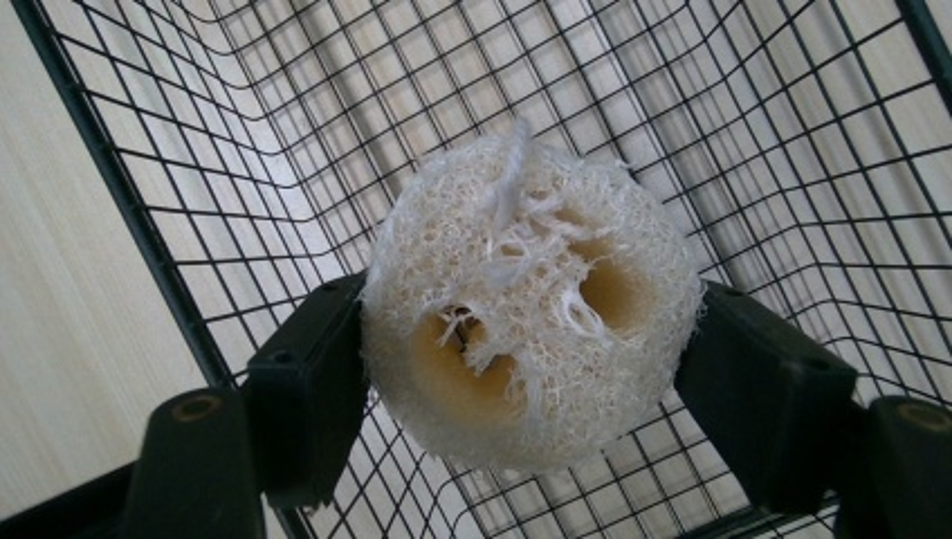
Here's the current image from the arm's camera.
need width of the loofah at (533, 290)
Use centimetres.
5.0 cm
